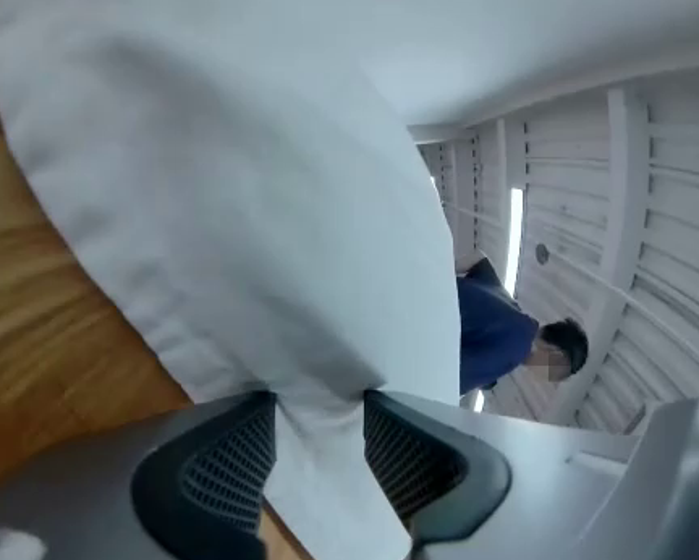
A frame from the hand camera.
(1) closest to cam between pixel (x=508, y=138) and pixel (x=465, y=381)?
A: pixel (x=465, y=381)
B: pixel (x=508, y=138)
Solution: A
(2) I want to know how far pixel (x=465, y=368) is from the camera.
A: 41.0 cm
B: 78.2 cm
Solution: B
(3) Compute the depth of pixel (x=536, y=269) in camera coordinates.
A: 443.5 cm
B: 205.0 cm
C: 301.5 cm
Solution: C
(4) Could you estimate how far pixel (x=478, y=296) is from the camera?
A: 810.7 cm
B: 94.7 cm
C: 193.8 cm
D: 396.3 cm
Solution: B
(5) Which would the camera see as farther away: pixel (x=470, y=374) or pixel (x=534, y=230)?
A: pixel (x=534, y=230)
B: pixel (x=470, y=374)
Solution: A
